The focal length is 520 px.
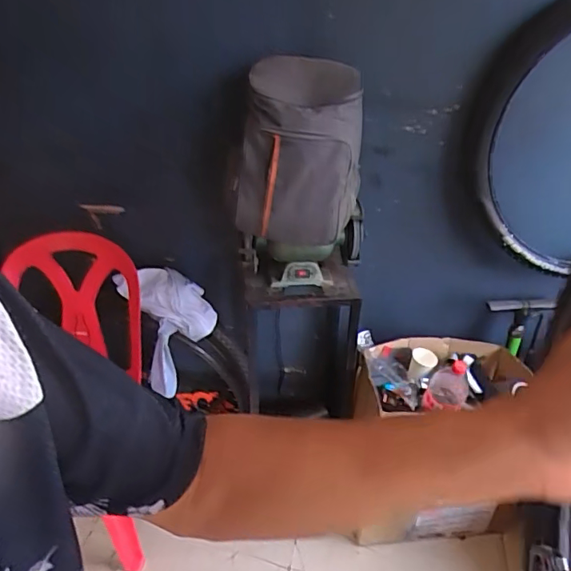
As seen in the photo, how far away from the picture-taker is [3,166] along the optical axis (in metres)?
1.657

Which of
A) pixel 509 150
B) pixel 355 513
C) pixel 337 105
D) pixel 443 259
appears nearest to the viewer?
pixel 355 513

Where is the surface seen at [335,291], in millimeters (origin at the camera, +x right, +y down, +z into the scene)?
(122, 15, 1274)

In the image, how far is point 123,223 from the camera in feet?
5.272

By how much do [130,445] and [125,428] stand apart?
1.1 cm

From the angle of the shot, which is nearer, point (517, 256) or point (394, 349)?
point (517, 256)

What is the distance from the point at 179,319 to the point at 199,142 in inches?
18.61

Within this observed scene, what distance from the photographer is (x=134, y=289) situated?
4.537ft

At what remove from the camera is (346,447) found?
323 millimetres

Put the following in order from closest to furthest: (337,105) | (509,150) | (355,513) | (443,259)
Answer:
(355,513)
(337,105)
(509,150)
(443,259)

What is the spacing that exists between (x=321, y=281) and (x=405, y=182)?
1.091 feet

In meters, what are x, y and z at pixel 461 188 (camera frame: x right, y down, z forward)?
(0.427, -0.235, 1.258)

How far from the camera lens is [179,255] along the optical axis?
1.600 metres

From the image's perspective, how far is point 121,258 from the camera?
136.5 centimetres

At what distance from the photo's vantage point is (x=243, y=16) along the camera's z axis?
41.14 inches

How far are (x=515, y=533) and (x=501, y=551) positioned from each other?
0.062 metres

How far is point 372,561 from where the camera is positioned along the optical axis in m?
1.429

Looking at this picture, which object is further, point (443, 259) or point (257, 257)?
point (443, 259)

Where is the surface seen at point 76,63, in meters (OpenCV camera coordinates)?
(-0.549, -0.583, 1.366)

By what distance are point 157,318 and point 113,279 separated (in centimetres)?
18.3

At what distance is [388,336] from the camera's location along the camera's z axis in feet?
5.054

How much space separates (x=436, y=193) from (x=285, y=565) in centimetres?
105.1

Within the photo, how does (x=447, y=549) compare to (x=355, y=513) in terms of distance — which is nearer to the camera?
(x=355, y=513)
